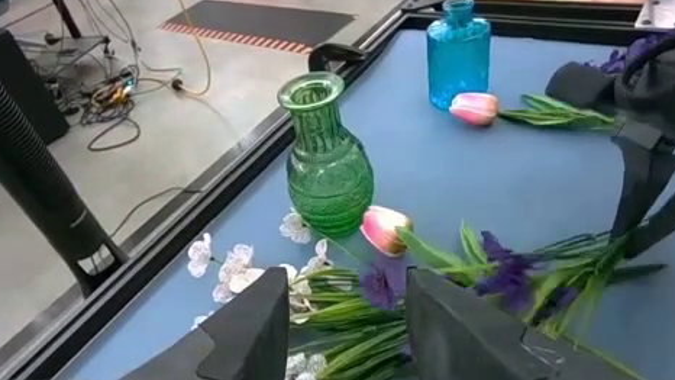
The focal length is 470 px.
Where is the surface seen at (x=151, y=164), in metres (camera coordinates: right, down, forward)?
(-0.853, -0.116, 2.093)

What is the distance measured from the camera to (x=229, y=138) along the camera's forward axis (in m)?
2.141

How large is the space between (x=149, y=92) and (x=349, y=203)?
8.410ft

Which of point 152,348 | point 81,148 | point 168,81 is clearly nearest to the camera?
point 152,348

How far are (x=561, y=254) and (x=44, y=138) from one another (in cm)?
265.2

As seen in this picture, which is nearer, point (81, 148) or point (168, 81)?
point (81, 148)

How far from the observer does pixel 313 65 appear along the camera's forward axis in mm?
638

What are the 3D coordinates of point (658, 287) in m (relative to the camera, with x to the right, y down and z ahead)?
(0.218, 0.067, 0.331)

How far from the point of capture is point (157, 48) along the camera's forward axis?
308.8cm

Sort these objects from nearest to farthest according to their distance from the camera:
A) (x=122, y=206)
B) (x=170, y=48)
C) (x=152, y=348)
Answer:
1. (x=152, y=348)
2. (x=122, y=206)
3. (x=170, y=48)

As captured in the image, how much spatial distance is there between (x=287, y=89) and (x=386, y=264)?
0.158m

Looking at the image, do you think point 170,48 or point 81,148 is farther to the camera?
point 170,48

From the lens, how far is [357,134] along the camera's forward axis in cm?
52.2

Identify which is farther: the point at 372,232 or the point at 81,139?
the point at 81,139

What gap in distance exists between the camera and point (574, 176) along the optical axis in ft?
1.384

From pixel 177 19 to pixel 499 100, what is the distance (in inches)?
134.88

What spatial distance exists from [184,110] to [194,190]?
0.685 meters

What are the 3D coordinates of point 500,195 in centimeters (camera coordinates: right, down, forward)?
(14.1, 0.5, 42.0)

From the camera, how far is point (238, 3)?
3.427 meters

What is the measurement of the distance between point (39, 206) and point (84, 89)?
1900mm

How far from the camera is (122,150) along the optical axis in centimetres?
223.4

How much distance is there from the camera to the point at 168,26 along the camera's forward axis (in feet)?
10.973

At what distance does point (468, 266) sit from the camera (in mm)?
338
